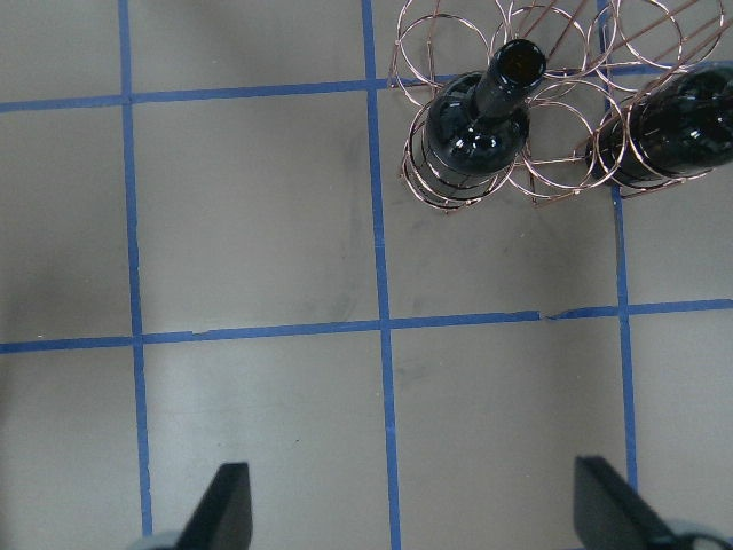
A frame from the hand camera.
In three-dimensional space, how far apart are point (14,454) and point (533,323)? 528 mm
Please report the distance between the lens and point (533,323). 523 mm
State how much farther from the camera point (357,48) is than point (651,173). 95 mm
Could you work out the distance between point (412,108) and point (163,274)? 295 mm
